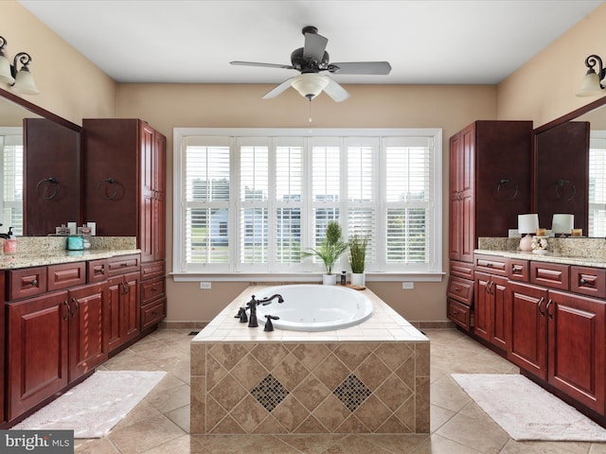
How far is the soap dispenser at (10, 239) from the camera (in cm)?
247.9
